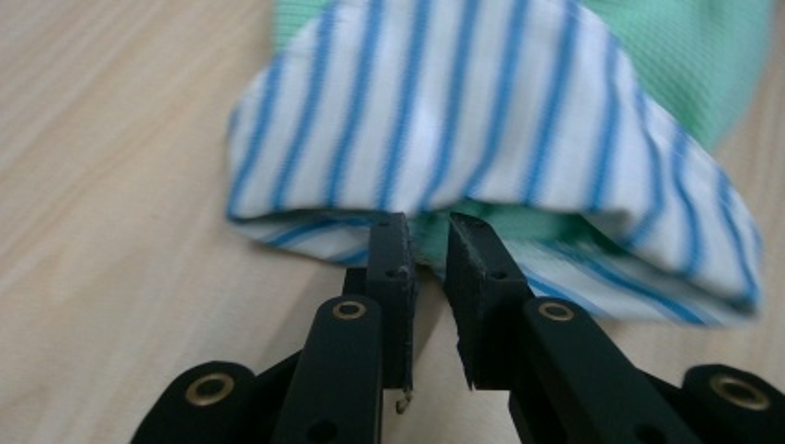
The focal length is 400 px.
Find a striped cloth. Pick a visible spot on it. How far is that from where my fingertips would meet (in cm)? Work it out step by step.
Where the fingertips would meet: at (426, 248), depth: about 11.4 cm
Striped cloth: at (432, 106), depth: about 11.4 cm
Forward = object depth - fingertip depth = 11.4 - 11.4 = 0.0 cm
Right of the fingertips: about 0.2 cm
Down from the fingertips: about -4.0 cm
Distance = sqrt(forward^2 + right^2 + down^2) = sqrt(0.0^2 + 0.2^2 + (-4.0)^2) = 4.0 cm
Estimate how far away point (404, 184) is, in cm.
10.6
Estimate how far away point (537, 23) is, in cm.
10.6
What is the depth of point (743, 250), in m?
0.093
